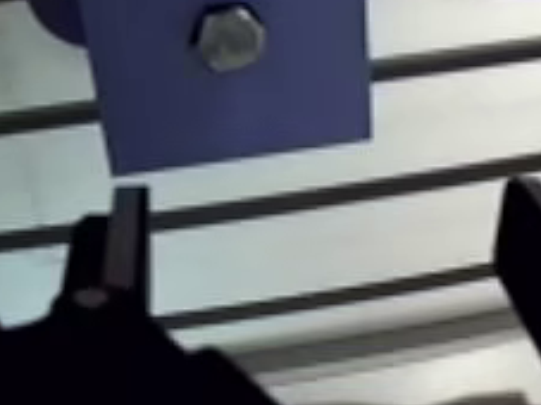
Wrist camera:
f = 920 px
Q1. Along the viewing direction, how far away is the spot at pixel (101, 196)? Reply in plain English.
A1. The camera is 33.7 cm from the spot at pixel (101, 196).

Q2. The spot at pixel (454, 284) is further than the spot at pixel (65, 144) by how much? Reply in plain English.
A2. by 6.4 cm

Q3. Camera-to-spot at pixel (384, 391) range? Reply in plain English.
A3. Around 40.1 cm.

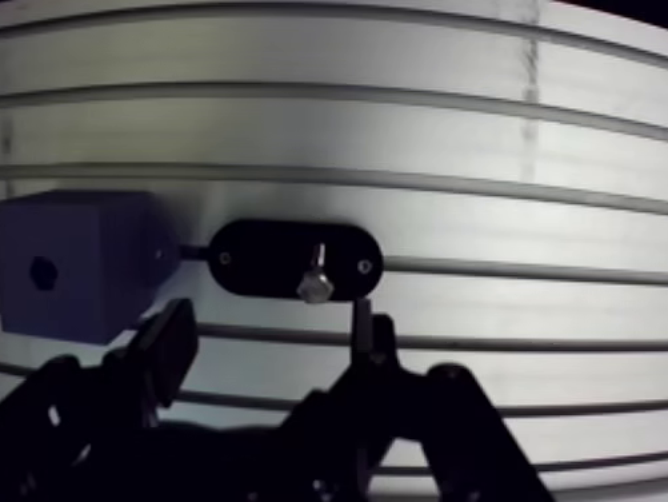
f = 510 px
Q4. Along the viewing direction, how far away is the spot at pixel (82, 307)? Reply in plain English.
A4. The camera is 24.5 cm from the spot at pixel (82, 307).

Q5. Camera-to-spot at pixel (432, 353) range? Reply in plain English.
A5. Around 31.8 cm.

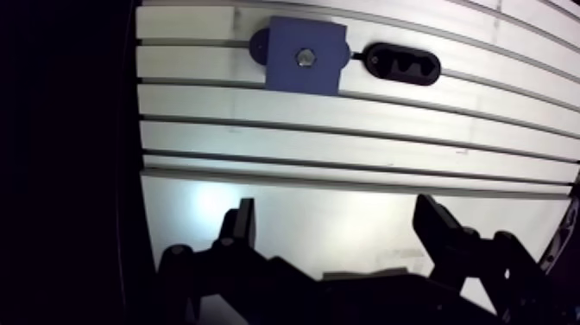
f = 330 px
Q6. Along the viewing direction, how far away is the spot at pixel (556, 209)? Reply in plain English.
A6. The camera is 48.6 cm from the spot at pixel (556, 209).

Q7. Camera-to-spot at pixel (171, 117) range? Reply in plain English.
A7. Around 41.5 cm.

